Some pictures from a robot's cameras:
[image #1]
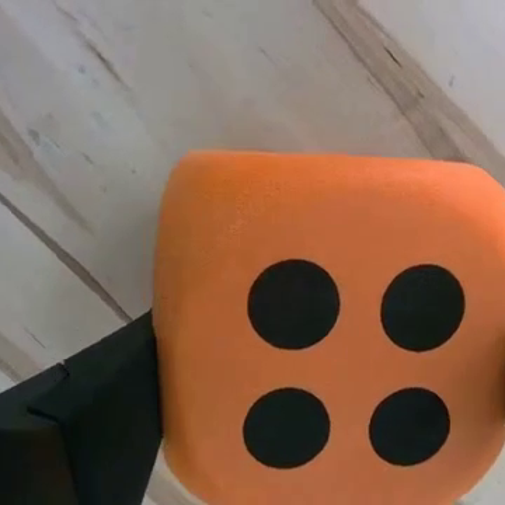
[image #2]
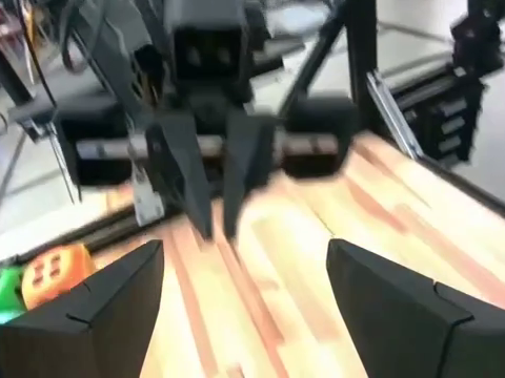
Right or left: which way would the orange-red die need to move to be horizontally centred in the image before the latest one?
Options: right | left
left
